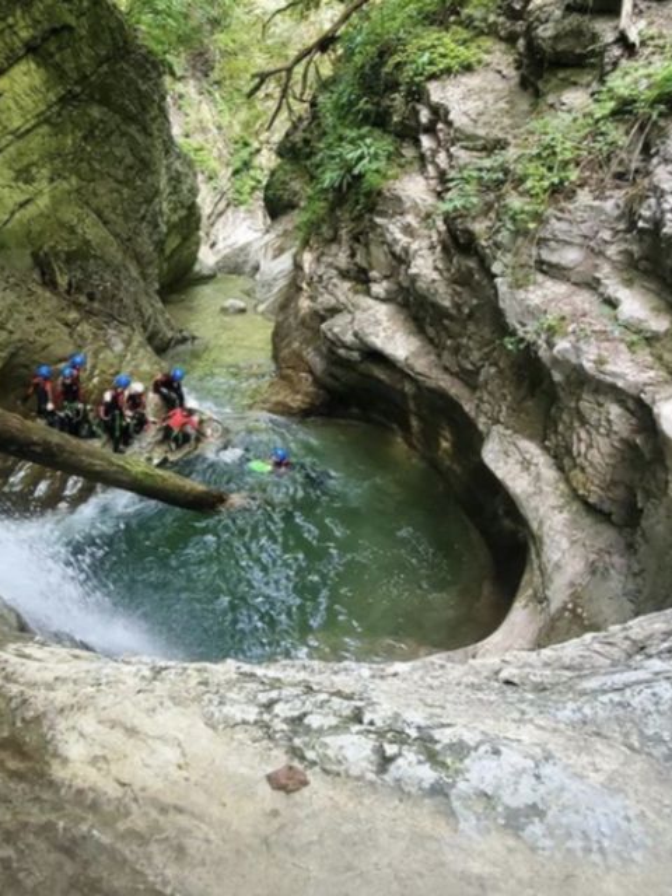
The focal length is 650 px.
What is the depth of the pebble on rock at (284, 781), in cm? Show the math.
Endpoints: (270, 788), (305, 771)
Physical size ≈ 17.0 cm
Apparent size = √((305 − 270)² + (788 − 771)²) = 39 px
Depth = focal length × physical size / apparent size = 650 × 17.0 / 39 = 283.3 cm
